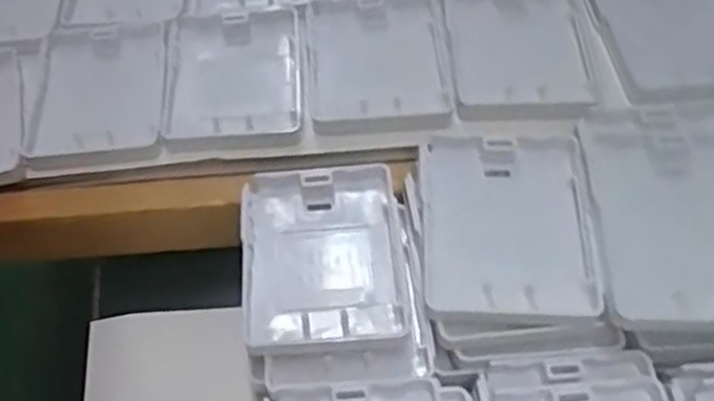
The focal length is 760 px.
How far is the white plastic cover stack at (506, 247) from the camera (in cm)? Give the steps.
Edge pixels: (519, 137), (519, 352)
Actual span ≈ 8.8 cm
Span in pixels = 352 − 137 = 215 px
Depth = focal length × actual span / span in pixels = 760 × 8.8 / 215 = 31.1 cm
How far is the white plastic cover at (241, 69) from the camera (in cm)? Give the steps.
Edge pixels: (170, 81), (301, 81)
Actual span ≈ 6.6 cm
Span in pixels = 301 − 170 = 131 px
Depth = focal length × actual span / span in pixels = 760 × 6.6 / 131 = 38.3 cm
